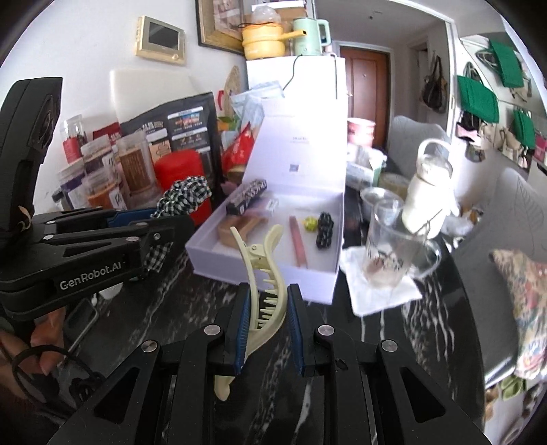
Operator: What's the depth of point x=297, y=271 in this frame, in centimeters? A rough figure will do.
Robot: It's 25 cm away.
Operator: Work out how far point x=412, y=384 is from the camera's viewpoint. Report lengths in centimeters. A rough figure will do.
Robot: 4 cm from the camera.
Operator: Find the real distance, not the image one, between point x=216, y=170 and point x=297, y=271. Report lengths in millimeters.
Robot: I get 360 mm.
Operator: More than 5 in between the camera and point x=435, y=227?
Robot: Yes.
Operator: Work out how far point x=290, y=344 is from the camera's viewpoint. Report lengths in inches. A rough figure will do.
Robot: The depth is 9 in.
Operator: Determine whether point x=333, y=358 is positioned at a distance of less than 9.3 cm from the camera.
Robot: Yes.
